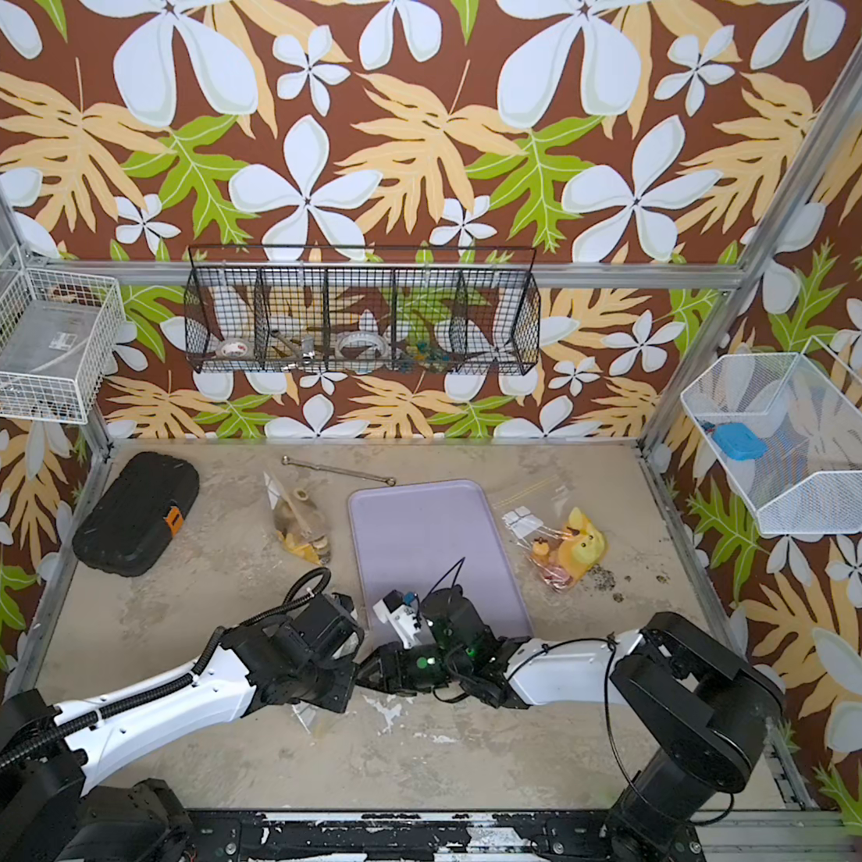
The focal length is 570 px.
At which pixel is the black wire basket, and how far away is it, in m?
(329, 310), 0.990 m
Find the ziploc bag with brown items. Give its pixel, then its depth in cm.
(299, 521), 91.9 cm
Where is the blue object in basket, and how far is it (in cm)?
(736, 440), 86.7 cm
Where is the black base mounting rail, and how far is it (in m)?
(190, 840), 0.765 m
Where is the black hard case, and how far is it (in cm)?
(144, 505), 104.8 cm
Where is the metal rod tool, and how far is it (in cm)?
(287, 460), 120.0 cm
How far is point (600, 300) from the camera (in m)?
1.016
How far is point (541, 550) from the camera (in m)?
1.020
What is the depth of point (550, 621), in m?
0.969
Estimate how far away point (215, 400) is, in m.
1.198
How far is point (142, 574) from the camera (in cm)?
102.0
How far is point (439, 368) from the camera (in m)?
0.964
